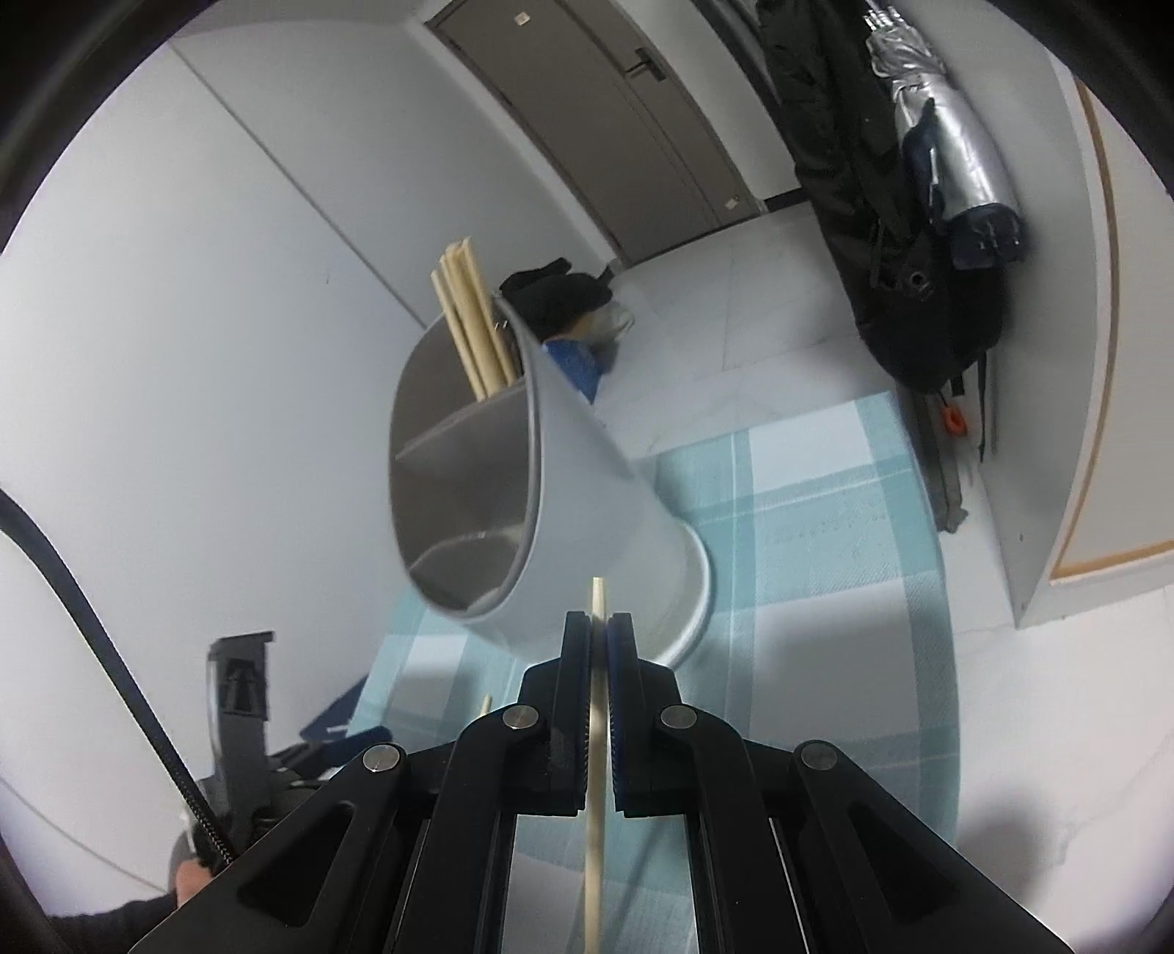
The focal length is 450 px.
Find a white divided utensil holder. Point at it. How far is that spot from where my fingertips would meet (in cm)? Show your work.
Where the fingertips would meet: at (604, 633), depth ≈ 12.9 cm
White divided utensil holder: at (467, 508), depth ≈ 21.3 cm
Ahead = object depth - fingertip depth = 21.3 - 12.9 = 8.4 cm
Right of the fingertips ≈ -6.6 cm
Down from the fingertips ≈ -3.7 cm
Straight-line distance = √(ahead² + right² + down²) = √(8.4² + (-6.6)² + (-3.7)²) = 11.3 cm
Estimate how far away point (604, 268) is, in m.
2.291
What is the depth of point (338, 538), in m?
0.949
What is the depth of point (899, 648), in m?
0.150
